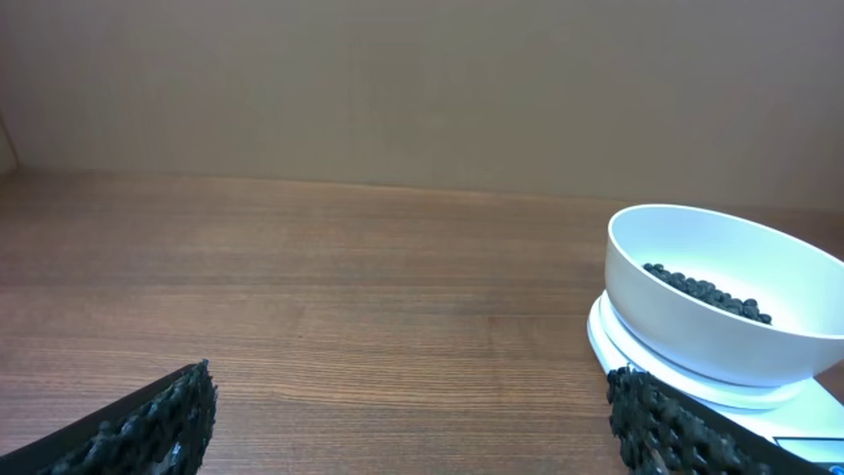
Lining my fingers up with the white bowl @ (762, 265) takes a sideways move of 280 mm right.
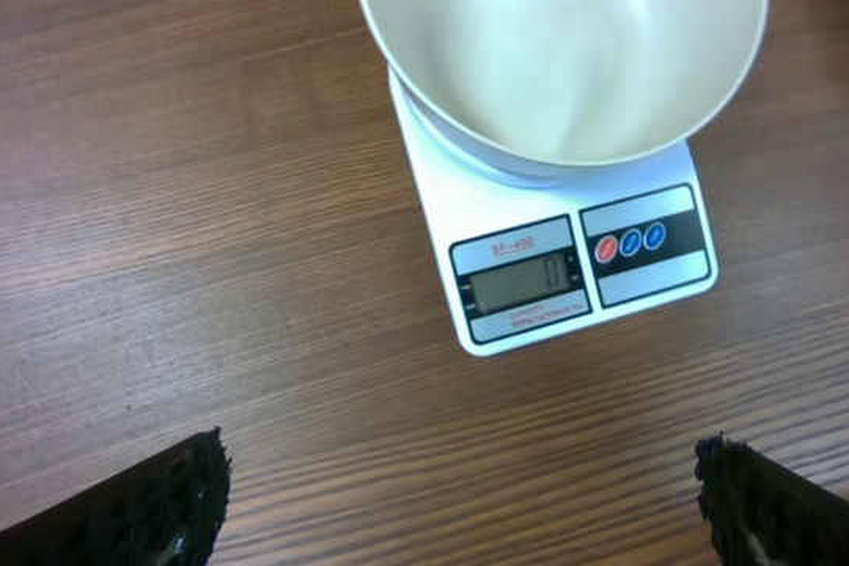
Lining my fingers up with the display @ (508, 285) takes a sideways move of 18 mm right.
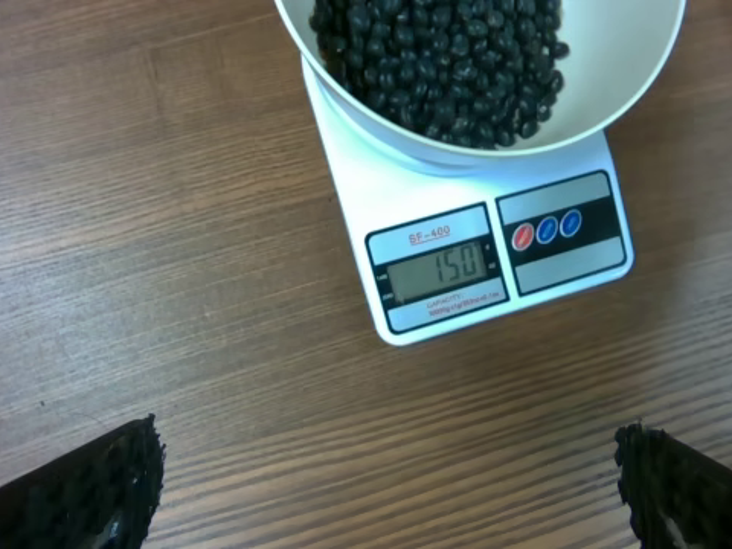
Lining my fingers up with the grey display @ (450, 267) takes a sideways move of 26 mm right.
